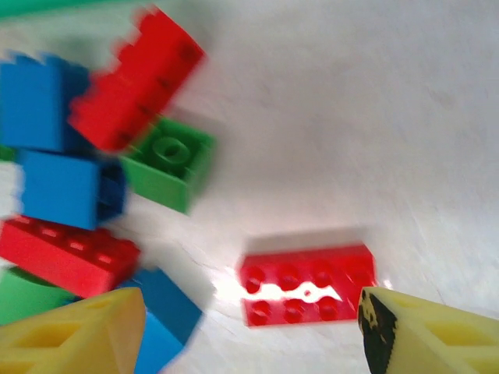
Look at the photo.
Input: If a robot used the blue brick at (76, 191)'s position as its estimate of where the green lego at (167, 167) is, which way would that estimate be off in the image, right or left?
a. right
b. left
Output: b.
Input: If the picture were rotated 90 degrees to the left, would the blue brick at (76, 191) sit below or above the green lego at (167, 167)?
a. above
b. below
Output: b.
